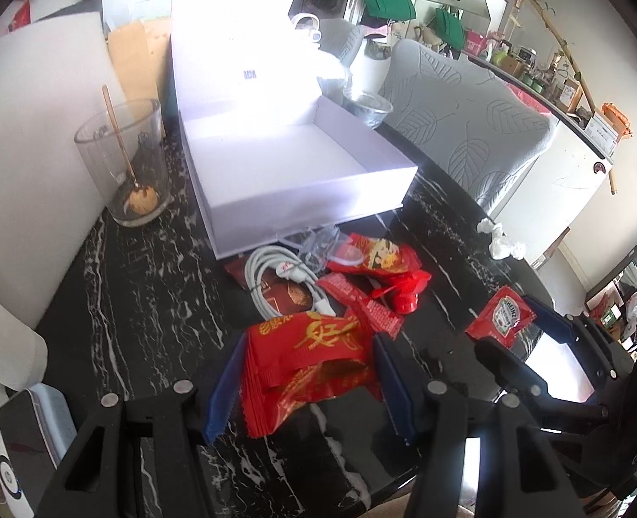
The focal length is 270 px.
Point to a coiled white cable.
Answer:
(273,275)

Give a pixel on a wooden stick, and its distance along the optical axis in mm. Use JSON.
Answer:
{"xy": [126, 159], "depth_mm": 163}

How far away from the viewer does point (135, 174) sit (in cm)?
18.2

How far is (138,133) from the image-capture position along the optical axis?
15.7 centimetres

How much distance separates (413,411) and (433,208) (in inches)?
12.19

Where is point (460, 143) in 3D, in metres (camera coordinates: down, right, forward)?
(-0.251, 0.308, 0.474)

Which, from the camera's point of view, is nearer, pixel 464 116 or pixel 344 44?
pixel 464 116

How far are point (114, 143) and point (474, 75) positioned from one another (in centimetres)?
69.5

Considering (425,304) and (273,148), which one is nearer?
(425,304)

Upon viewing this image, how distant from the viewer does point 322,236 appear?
230mm

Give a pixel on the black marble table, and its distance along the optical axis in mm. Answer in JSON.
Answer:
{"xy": [139, 296], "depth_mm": 183}

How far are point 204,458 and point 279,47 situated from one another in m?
0.532

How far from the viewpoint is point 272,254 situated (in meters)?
0.206

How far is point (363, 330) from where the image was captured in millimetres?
113

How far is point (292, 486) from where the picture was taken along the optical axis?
124 mm

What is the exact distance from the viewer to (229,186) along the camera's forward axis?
276 mm

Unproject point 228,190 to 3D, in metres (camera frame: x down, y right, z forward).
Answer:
(-0.077, -0.099, 0.273)

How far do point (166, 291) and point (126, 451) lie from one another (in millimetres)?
168

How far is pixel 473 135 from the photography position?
0.450m

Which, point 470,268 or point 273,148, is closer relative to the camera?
point 470,268
